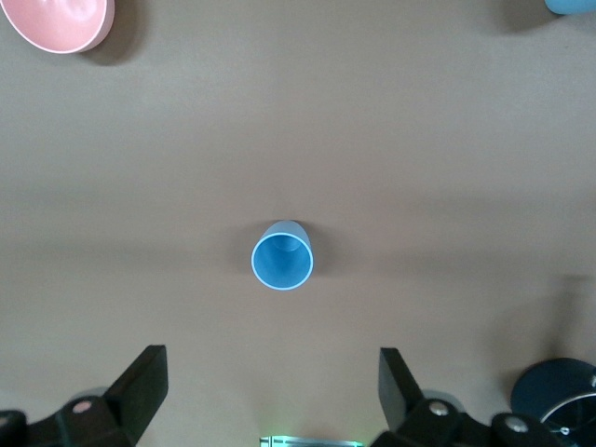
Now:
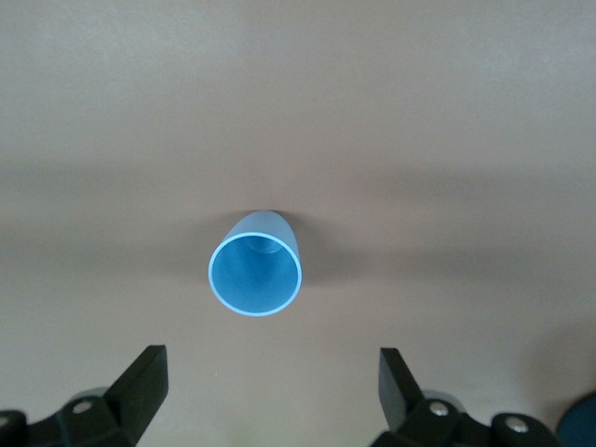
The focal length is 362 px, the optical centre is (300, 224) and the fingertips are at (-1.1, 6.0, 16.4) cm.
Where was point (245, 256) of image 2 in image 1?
[273, 253]
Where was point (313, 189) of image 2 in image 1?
[323, 205]
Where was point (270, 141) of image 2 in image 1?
[293, 171]
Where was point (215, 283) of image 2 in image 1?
[255, 267]
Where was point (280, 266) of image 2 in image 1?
[298, 259]
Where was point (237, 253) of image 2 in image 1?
[268, 250]
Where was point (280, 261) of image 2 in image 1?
[298, 256]
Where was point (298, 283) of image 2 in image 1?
[310, 269]
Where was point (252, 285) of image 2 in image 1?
[278, 272]
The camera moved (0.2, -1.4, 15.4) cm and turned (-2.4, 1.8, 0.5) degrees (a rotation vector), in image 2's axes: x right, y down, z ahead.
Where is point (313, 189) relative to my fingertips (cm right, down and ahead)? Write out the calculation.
Same point in image 1: (323, 205)
Lens distortion: small
Without the rotation = (323, 205) rotated by (2.4, -1.8, -0.5) degrees = (311, 190)
Parallax in x = 311 - 313 = -2 px, too small to triangulate
Depth ≈ 38.4 cm
Right of the camera = (x - centre x) · depth / focal length = (313 - 300) · 38.4 / 362 = 1.4 cm
Down from the camera = (y - centre y) · depth / focal length = (189 - 224) · 38.4 / 362 = -3.7 cm
Offset = (right, down, depth) - fingertips = (1.4, -3.7, 38.4) - (-1.1, 6.0, 16.4) = (2.5, -9.7, 22.0) cm
If I closed now, would that point be between the fingertips? no
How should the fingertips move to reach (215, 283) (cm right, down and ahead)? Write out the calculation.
Same point in image 1: (255, 267)
Lens distortion: small
Without the rotation = (255, 267) rotated by (2.4, -1.8, -0.5) degrees = (244, 252)
Parallax in y = 252 - 283 = -31 px
Pixels from centre = 252 - 224 = 28 px
Depth = (focal length · move down - pixels from centre · move ahead) / parallax = (362 · (-1.4) - 28 · 15.4) / (-31) = (-506.8 - 431.2) / (-31) = -938 / (-31) = 30.3 cm
Right of the camera = (x - centre x) · depth / focal length = (215 - 300) · 30.3 / 362 = -7.1 cm
Down from the camera = (y - centre y) · depth / focal length = (283 - 224) · 30.3 / 362 = 4.9 cm
Offset = (right, down, depth) - fingertips = (-7.1, 4.9, 30.3) - (-1.1, 6.0, 16.4) = (-6.0, -1.1, 13.9) cm
If I closed now, would that point be between the fingertips? no
